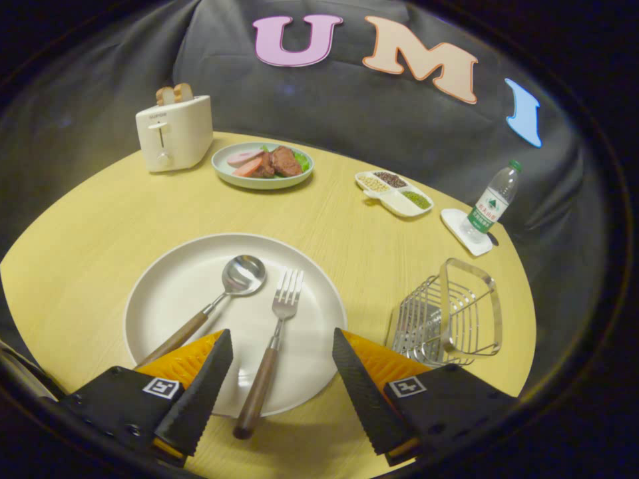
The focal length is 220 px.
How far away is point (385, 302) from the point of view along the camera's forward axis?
0.836ft

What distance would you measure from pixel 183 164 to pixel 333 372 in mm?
485

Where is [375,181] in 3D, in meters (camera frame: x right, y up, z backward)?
(0.128, 0.150, -0.468)

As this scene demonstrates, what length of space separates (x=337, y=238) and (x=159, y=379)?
0.965 ft

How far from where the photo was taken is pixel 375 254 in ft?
1.033

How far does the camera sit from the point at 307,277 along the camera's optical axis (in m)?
0.238

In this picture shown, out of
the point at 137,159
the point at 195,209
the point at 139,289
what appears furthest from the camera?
the point at 137,159

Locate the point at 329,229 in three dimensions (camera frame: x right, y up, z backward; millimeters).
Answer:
(16, 17, -336)

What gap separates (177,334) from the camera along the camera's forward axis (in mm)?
141

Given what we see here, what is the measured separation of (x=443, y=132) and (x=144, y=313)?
2.658ft

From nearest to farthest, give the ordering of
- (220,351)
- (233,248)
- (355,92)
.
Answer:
(220,351), (233,248), (355,92)

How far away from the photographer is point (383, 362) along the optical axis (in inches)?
3.80

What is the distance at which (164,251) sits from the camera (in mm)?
234

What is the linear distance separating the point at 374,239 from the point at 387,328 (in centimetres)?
16.2

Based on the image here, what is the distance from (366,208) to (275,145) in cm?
29.5

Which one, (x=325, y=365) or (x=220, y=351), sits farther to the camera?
(x=325, y=365)

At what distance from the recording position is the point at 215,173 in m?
0.402

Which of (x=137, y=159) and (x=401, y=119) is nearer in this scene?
(x=137, y=159)

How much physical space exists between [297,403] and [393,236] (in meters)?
0.311

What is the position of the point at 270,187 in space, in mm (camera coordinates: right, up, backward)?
(-83, 104, -366)

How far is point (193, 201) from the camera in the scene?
0.323 metres

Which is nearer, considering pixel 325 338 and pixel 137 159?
pixel 325 338

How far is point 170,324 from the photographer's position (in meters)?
0.164
